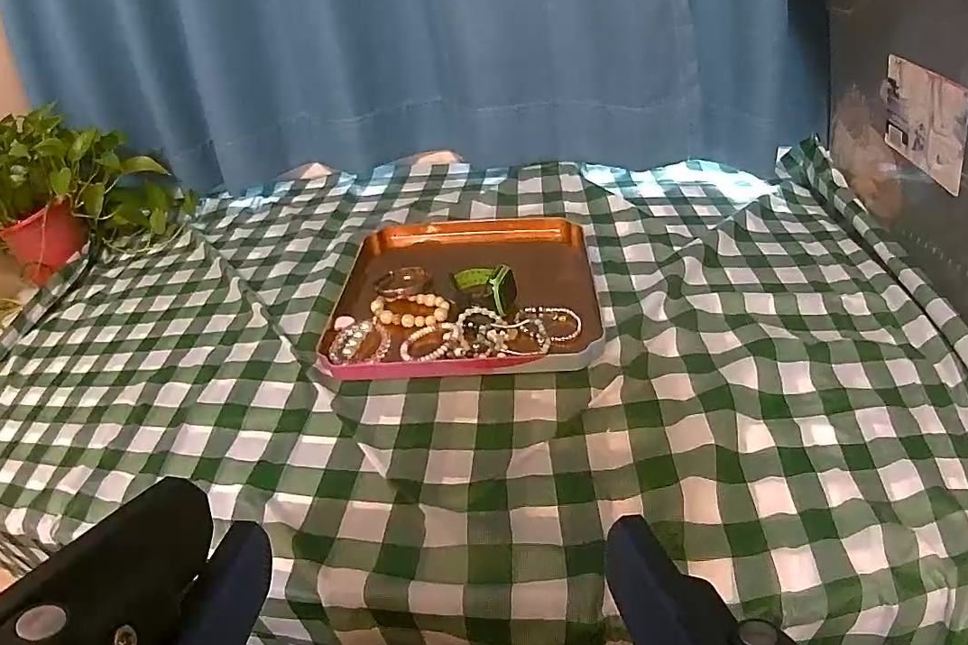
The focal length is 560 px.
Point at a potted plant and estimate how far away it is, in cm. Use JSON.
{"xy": [38, 189], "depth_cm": 64.9}
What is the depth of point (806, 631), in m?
0.26
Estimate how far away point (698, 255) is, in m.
0.52
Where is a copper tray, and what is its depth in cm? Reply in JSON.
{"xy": [544, 251], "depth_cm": 59.1}
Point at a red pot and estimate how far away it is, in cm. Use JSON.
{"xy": [48, 238], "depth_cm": 66.9}
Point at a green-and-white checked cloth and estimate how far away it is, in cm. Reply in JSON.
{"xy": [805, 421], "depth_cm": 35.6}
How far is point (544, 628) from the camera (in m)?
0.29
